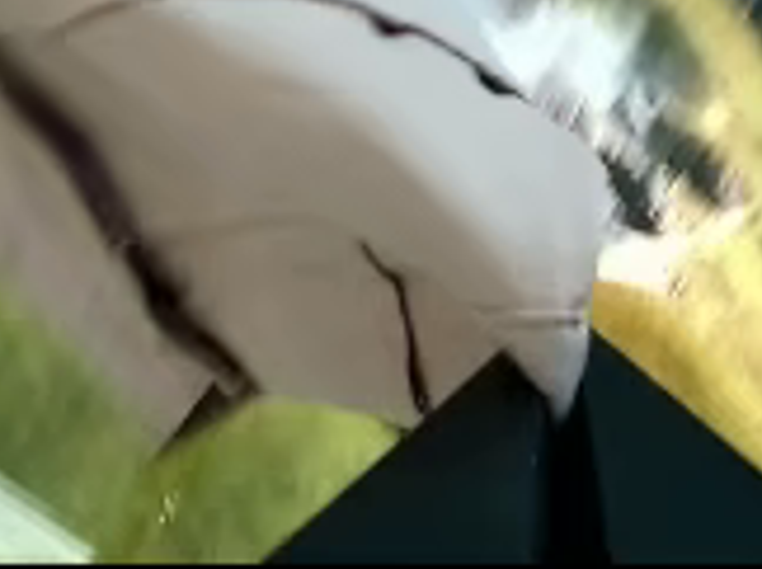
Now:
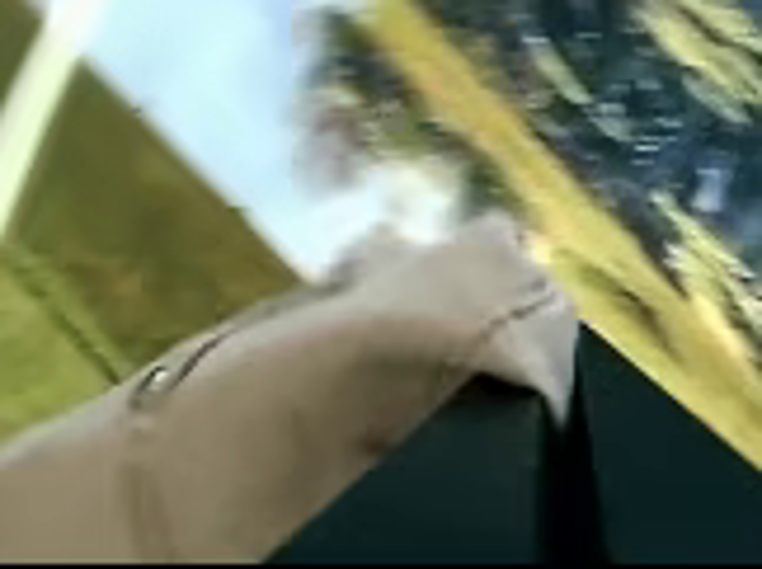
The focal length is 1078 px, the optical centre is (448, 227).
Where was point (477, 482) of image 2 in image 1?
on the gripper
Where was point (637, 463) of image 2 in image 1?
on the gripper
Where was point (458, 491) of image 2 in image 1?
on the gripper
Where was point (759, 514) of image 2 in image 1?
on the gripper
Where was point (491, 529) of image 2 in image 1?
on the gripper
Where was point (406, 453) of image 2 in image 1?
on the gripper
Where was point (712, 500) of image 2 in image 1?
on the gripper
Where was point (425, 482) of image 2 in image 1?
on the gripper
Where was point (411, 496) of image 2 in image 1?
on the gripper
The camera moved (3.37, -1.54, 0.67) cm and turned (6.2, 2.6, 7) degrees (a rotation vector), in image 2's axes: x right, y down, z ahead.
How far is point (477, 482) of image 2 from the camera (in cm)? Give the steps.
Same point in image 1: it moves with the camera, so can't triangulate
Depth: about 10.8 cm
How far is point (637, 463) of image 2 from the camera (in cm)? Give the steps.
Same point in image 1: it moves with the camera, so can't triangulate
Depth: about 11.4 cm
